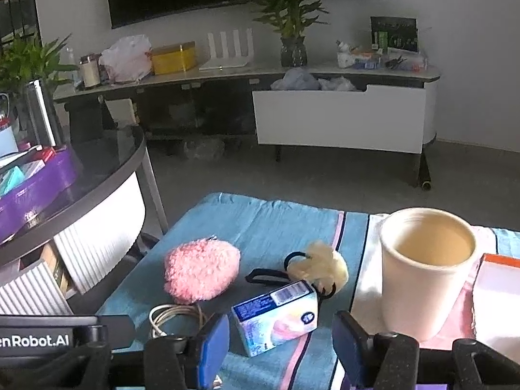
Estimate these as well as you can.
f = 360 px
> Poking the tall cream cup so it moves away from the image's vertical centre line: left or right side?
Left.
> Suppose a straight sweep across the picture passes the pink fluffy pouch and then the tall cream cup. Does it end on the left or right side?
Right.
